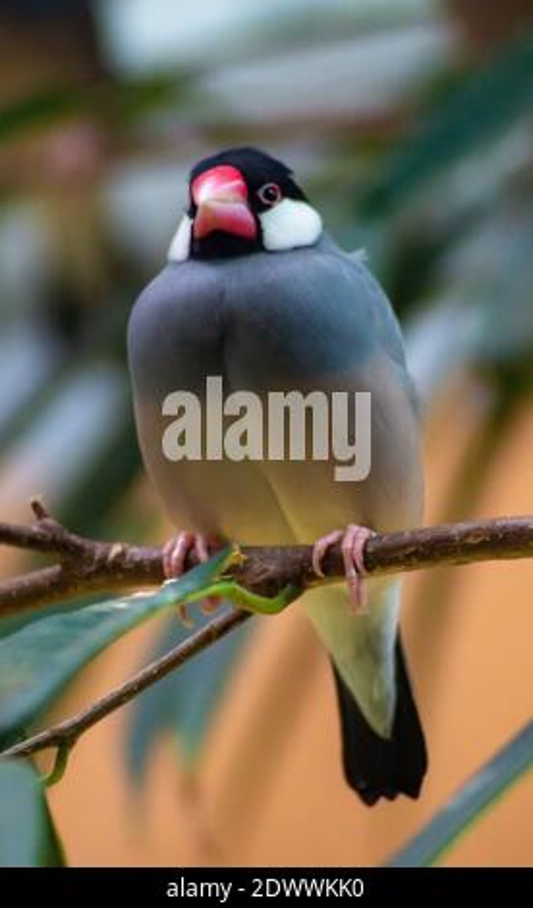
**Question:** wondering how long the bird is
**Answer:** 13.5 cm

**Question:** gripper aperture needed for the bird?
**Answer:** 5.6 cm

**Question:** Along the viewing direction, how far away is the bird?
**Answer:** 51.9 cm

